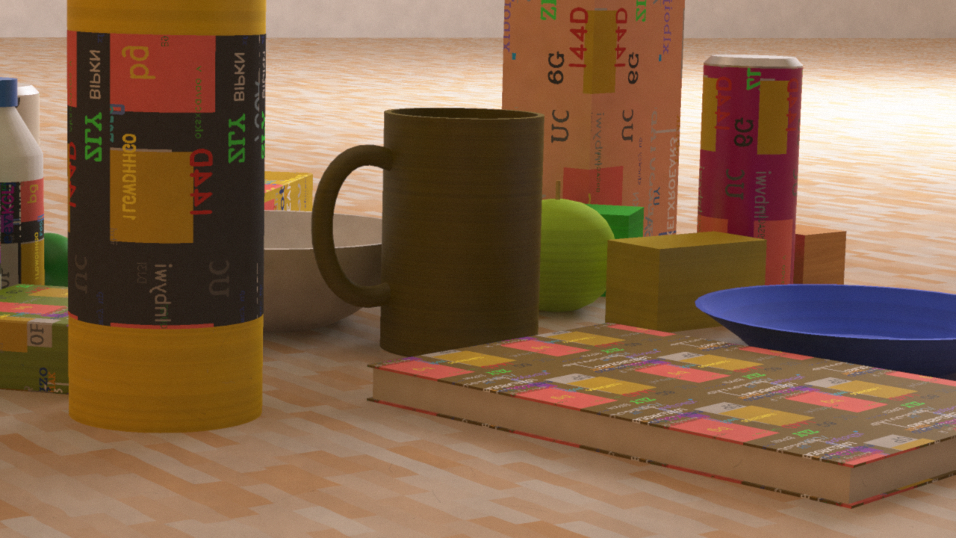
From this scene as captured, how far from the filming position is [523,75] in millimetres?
1199

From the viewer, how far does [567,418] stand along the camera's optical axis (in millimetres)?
778

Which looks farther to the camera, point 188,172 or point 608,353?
point 608,353

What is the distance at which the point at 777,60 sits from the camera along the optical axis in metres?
1.087

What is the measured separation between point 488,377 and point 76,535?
22.9 centimetres

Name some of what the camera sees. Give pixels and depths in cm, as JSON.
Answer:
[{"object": "plate", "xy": [844, 320], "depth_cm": 102.1}, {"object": "can", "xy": [752, 153], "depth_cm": 108.9}]

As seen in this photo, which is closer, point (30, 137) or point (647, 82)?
point (30, 137)

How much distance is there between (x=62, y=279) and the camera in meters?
1.050

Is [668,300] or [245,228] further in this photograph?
[668,300]

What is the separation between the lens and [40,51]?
13.076ft

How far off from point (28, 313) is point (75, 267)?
0.086 metres

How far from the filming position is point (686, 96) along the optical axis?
301.6cm

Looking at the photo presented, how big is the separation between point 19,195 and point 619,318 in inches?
11.91

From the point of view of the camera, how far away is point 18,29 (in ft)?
15.251

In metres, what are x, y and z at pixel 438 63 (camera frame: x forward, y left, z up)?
(3.864, 0.073, 0.384)

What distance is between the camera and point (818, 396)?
0.805m

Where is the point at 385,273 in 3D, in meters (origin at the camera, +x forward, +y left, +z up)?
(0.957, 0.043, -0.002)

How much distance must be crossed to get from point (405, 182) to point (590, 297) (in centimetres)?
16.7
